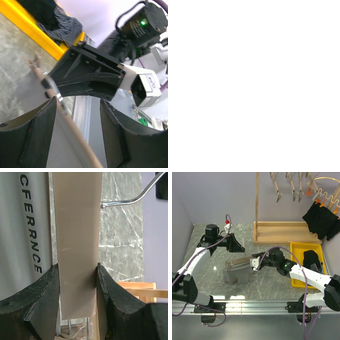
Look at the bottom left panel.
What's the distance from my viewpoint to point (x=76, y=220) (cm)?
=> ~11.5 centimeters
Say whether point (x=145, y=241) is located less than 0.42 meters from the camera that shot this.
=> No
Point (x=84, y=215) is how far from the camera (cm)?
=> ~11.4 centimeters
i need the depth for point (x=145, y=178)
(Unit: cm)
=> ~67.1 centimeters
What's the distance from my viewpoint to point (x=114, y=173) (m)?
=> ~0.549 meters
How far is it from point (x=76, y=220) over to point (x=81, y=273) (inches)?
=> ~1.6 inches
